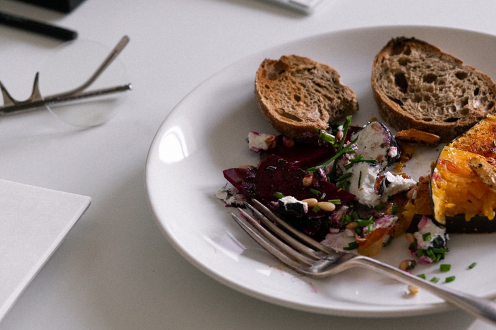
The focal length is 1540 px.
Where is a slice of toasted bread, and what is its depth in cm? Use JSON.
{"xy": [429, 89], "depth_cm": 89.6}
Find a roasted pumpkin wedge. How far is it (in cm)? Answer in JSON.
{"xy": [494, 177], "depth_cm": 80.7}
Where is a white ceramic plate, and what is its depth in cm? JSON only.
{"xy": [363, 289], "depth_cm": 79.0}
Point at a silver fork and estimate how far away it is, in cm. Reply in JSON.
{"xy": [336, 264], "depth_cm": 79.4}
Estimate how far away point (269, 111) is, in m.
0.878
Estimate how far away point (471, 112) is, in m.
0.877
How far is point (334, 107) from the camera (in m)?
0.895
